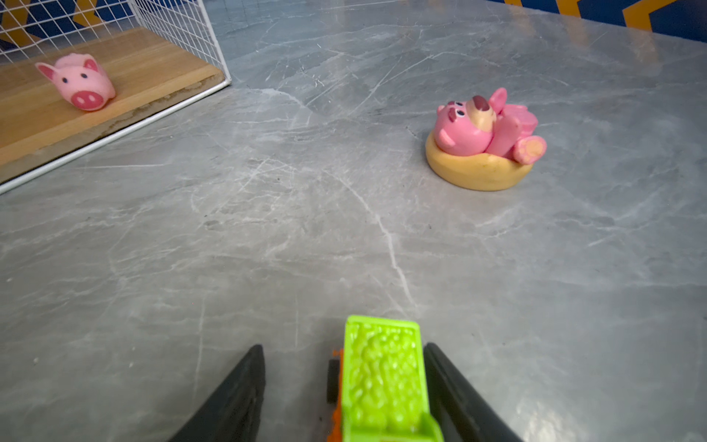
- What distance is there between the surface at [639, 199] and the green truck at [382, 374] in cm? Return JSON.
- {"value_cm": 18.5}
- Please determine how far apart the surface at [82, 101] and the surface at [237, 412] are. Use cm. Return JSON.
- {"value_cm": 23.4}
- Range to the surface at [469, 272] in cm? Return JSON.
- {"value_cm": 12.2}
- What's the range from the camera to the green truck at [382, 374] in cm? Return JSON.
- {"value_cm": 7.4}
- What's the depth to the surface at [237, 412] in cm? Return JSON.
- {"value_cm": 7.0}
